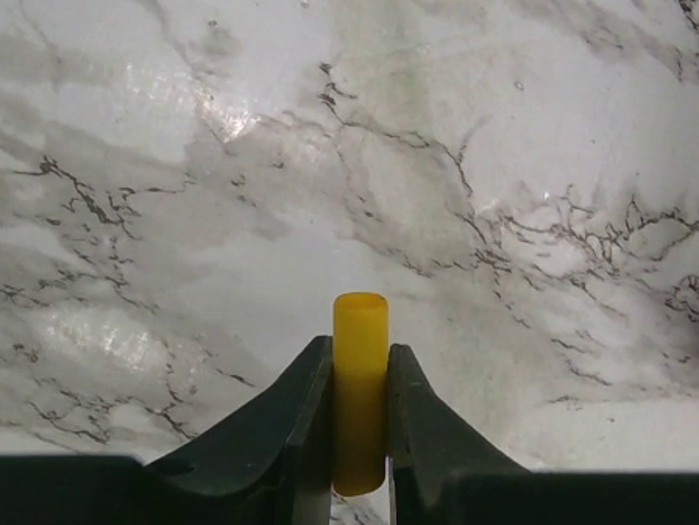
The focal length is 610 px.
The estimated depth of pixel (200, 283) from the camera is two hundred four millimetres.
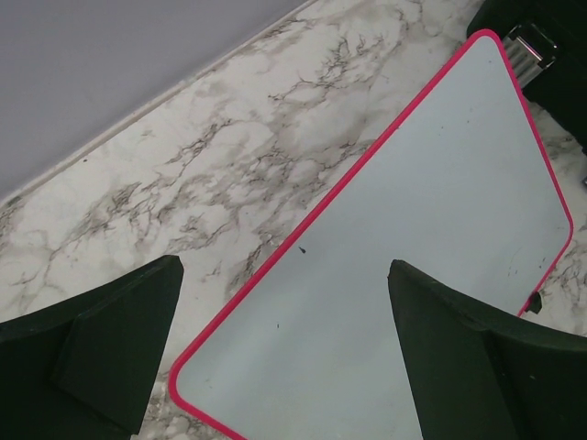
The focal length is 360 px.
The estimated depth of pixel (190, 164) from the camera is four hundred sixty-one millimetres.
